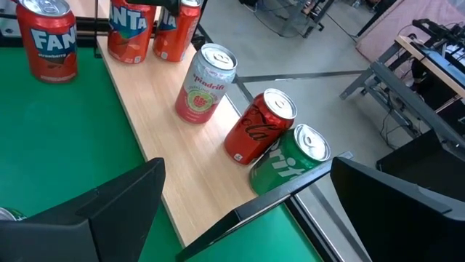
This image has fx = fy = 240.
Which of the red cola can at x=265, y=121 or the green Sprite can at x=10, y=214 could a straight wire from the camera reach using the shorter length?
the green Sprite can
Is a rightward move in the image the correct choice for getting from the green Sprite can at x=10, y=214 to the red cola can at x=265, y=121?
yes
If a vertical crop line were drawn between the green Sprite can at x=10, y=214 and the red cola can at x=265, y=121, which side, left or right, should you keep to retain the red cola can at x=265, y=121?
right
